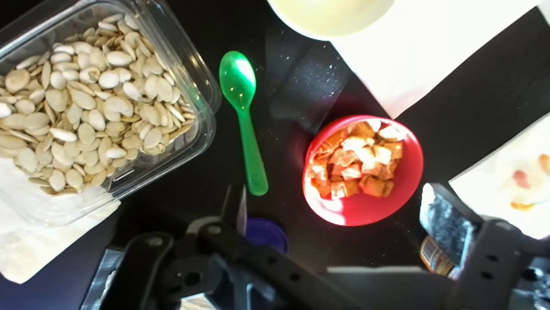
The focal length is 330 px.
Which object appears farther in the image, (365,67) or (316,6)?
(365,67)

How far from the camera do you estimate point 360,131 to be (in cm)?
33.4

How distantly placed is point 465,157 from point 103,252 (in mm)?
408

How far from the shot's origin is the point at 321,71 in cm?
32.2

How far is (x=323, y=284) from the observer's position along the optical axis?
0.080 metres

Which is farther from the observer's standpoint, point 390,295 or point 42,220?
point 42,220

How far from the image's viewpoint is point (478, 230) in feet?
0.397

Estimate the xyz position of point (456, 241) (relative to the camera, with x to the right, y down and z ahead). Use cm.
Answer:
(7.2, 3.5, 13.2)

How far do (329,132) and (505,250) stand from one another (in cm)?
22.2

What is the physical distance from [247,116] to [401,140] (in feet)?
0.514

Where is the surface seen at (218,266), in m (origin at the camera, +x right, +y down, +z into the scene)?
(-0.018, 0.036, 0.106)

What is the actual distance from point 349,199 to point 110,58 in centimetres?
27.1

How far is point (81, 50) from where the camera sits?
0.255 metres

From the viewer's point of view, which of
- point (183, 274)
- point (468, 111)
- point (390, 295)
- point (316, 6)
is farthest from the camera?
point (468, 111)

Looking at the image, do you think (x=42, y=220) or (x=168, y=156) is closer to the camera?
(x=168, y=156)

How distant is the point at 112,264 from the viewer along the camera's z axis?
0.351m

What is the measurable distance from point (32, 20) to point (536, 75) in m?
0.465

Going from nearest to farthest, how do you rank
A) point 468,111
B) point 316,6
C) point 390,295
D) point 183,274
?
point 390,295 → point 183,274 → point 316,6 → point 468,111

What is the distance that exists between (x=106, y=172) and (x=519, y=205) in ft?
1.543

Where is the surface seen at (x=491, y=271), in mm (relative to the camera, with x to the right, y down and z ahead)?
(57, 31, 87)

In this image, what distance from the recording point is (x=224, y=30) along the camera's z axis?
0.298 m

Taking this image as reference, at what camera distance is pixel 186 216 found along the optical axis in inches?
15.13

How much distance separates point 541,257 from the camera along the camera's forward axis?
0.363ft
